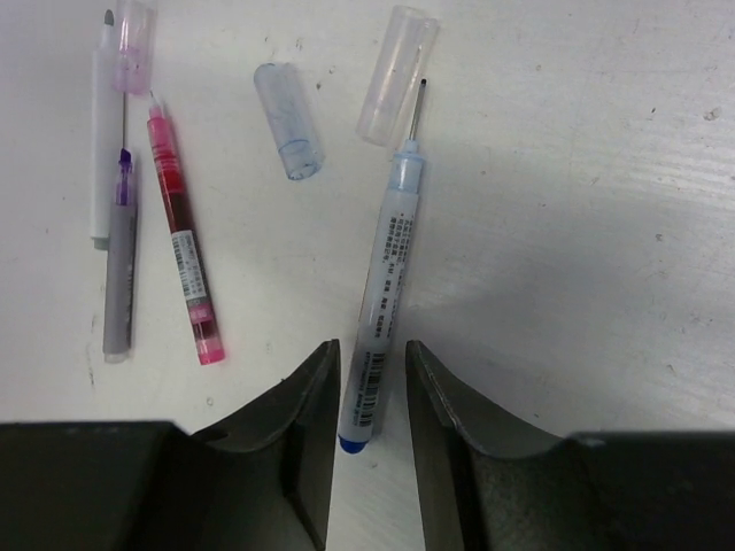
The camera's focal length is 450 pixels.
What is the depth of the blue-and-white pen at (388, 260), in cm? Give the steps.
Real size ≈ 12.8 cm
Edges: (351, 453), (424, 79)
Size in pixels = sqrt((424 - 351)^2 + (453 - 79)^2) = 381 px
Depth = focal length * real size / size in pixels = 450 * 12.8 / 381 = 15.1 cm
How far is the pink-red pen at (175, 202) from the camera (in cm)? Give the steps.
Real size ≈ 12.5 cm
Edges: (150, 95), (213, 362)
Size in pixels = sqrt((213 - 150)^2 + (362 - 95)^2) = 274 px
Depth = focal length * real size / size in pixels = 450 * 12.5 / 274 = 20.5 cm
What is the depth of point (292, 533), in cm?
6.7
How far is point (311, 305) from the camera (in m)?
0.170
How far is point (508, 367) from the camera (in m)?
0.136
